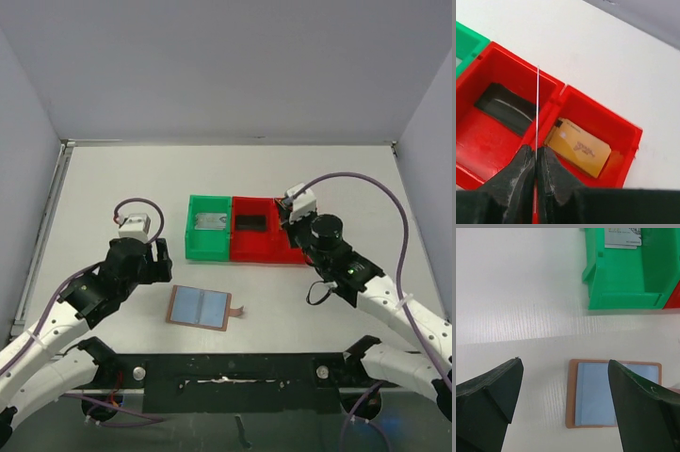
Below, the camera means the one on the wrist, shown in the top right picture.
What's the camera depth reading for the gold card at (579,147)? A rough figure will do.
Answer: ~345 mm
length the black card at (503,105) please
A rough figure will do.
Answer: ~85 mm
